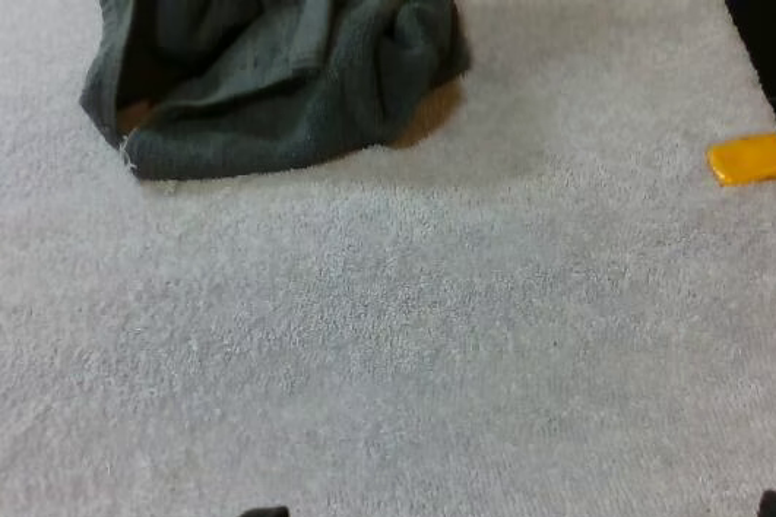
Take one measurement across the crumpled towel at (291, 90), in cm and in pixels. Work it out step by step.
Actual span ≈ 16.9 cm
Endpoints: (82, 90), (428, 90)
Span in the image = 428 − 82 = 346 px
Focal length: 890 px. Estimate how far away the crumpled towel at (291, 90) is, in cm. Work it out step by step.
Depth = focal length × actual span ÷ span in the image = 890 × 16.9 ÷ 346 = 43.5 cm
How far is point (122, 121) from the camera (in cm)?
43.6
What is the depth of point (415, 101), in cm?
41.8
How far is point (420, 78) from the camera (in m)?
0.414
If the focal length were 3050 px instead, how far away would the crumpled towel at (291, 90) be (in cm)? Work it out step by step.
Depth = focal length × actual span ÷ span in the image = 3050 × 16.9 ÷ 346 = 149.0 cm
